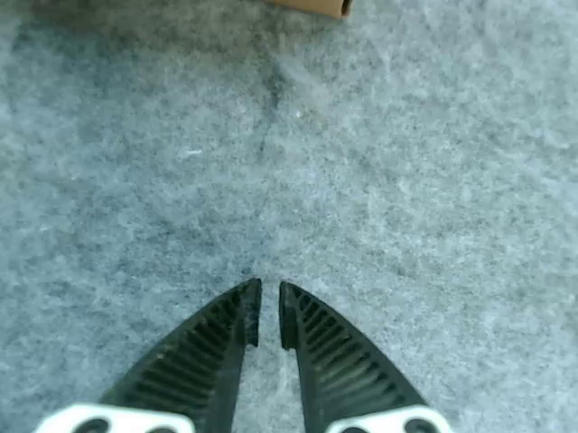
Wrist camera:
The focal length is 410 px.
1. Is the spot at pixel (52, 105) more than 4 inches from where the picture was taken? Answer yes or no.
Yes
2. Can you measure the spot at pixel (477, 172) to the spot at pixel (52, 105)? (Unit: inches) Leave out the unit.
5.8
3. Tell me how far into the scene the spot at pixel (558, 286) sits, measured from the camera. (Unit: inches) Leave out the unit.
5.6
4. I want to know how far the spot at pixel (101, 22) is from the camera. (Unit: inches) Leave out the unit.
5.6
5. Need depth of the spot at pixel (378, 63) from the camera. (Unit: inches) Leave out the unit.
5.8
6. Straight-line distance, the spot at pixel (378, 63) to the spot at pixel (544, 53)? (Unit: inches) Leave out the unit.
2.5
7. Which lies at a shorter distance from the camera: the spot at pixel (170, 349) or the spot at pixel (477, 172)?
spot at pixel (170, 349)
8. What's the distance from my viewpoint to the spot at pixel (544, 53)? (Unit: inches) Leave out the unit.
6.0
